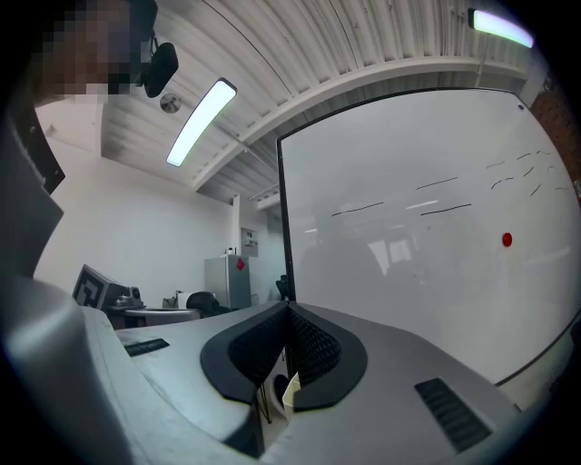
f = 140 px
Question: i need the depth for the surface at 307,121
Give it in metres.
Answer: 1.65 metres

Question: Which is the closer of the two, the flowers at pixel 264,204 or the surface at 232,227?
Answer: No flowers in view

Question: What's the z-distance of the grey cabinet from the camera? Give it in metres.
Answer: 2.12 metres

